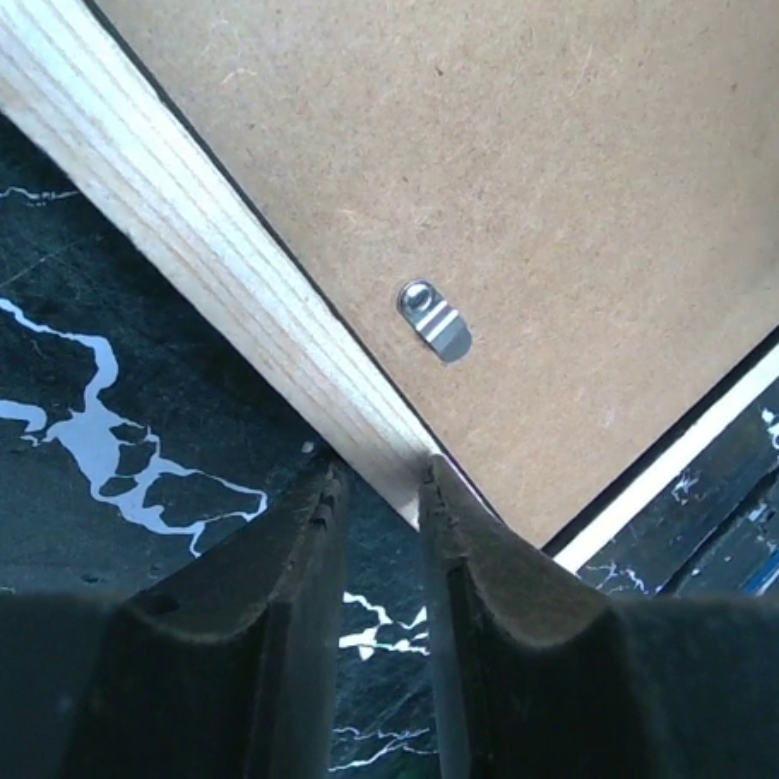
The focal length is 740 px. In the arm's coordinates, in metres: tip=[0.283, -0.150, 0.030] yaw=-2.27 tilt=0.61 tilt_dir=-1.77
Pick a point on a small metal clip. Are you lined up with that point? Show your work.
Small metal clip: at (427, 309)
Spot straight below the gripper: (378, 463)
Gap right in the picture ≈ 0.012 m
Gap up in the picture ≈ 0.031 m
Picture right, in the arm's axes = (cos(yaw), sin(yaw)) = (cos(-2.27), sin(-2.27)) = (-0.644, -0.765)
Picture up, in the arm's axes = (-sin(yaw), cos(yaw)) = (0.765, -0.644)
Move = gap right × picture right + gap up × picture up = 0.012 × (-0.644, -0.765) + 0.031 × (0.765, -0.644) = (0.016, -0.029) m
Goal = tip + move = (0.283, -0.150) + (0.016, -0.029) = (0.299, -0.179) m
Distance to move = √(0.016² + (-0.029)²) = 0.033 m
Lined up (within 0.02 m)? 0.033 ≥ 0.02, so no
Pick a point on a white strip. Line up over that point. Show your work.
White strip: at (658, 475)
Spot straight below the gripper: (378, 463)
Gap right in the picture ≈ 0.088 m
Gap up in the picture ≈ -0.041 m
Picture right, in the arm's axes = (cos(yaw), sin(yaw)) = (cos(-2.27), sin(-2.27)) = (-0.644, -0.765)
Picture up, in the arm's axes = (-sin(yaw), cos(yaw)) = (0.765, -0.644)
Move = gap right × picture right + gap up × picture up = 0.088 × (-0.644, -0.765) + (-0.041) × (0.765, -0.644) = (-0.088, -0.041) m
Goal = tip + move = (0.283, -0.150) + (-0.088, -0.041) = (0.195, -0.191) m
Distance to move = √((-0.088)² + (-0.041)²) = 0.097 m
Lined up already (within 0.02 m)? 0.097 ≥ 0.02, so no
